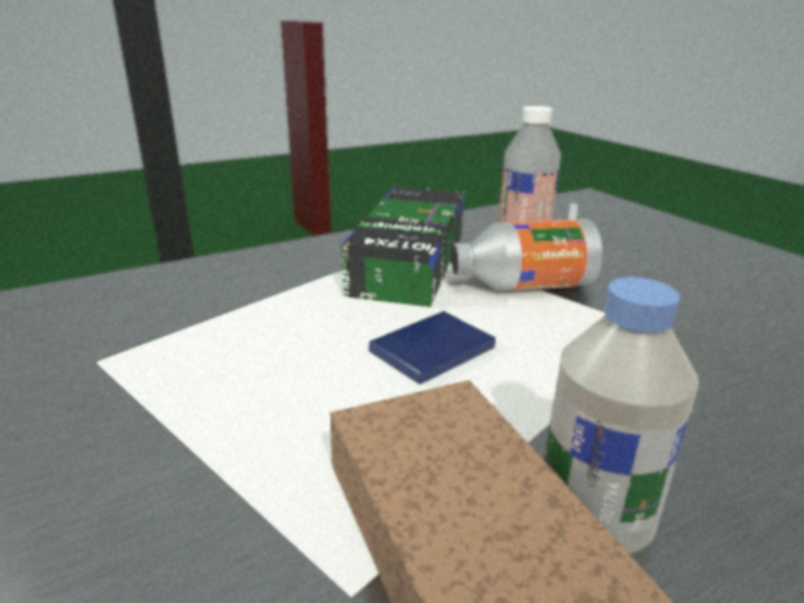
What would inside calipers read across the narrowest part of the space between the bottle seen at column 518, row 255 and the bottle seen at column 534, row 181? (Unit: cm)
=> 4.9
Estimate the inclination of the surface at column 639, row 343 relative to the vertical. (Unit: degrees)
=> 35
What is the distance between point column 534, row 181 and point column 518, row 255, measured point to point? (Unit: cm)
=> 13.0
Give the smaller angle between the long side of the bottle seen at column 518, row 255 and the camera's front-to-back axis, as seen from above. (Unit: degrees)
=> 80
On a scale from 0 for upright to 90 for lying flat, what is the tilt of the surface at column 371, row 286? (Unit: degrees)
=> 0
